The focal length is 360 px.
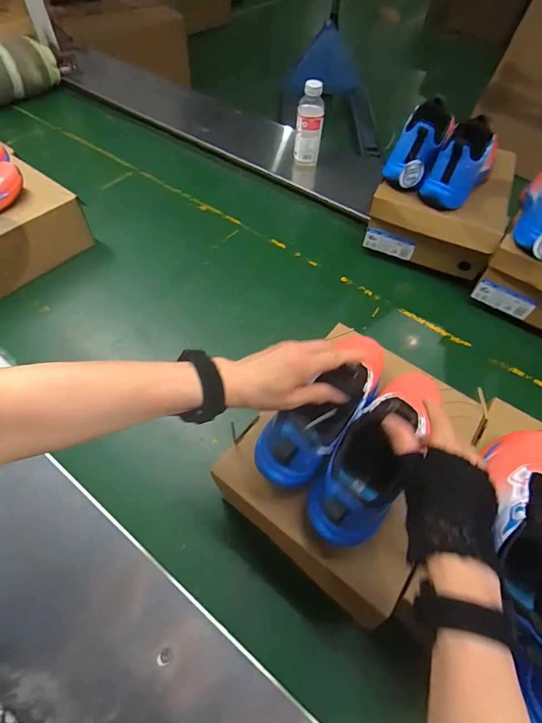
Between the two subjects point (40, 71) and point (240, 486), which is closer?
point (240, 486)

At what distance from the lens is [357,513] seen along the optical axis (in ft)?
1.09

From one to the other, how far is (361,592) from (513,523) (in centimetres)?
16.1

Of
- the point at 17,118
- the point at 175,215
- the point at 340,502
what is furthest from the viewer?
the point at 17,118

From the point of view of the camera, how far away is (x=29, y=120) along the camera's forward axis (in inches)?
43.28

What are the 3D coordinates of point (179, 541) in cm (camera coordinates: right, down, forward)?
(-13.1, 25.5, 51.6)

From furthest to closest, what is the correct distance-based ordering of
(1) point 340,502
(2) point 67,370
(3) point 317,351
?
(3) point 317,351, (1) point 340,502, (2) point 67,370

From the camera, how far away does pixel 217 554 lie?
504mm

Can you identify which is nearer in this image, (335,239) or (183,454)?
(183,454)

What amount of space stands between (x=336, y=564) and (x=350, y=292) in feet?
1.73

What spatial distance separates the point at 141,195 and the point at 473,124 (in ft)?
2.43

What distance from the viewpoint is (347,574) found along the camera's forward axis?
38.3 cm

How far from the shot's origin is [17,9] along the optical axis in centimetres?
111.4

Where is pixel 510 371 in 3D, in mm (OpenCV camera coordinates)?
(440, 18, 669)

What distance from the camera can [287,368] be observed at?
34.4 centimetres

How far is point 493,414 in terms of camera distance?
1.621 ft

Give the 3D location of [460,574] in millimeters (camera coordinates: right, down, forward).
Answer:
(128, 144, 246)

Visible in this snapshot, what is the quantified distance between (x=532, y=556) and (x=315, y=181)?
90.8cm

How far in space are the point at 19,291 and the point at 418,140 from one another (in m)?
0.80

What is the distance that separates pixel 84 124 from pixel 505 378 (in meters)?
1.40

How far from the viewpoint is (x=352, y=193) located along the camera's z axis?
0.91 m

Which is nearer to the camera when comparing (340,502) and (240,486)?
(340,502)

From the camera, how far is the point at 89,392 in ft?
0.89
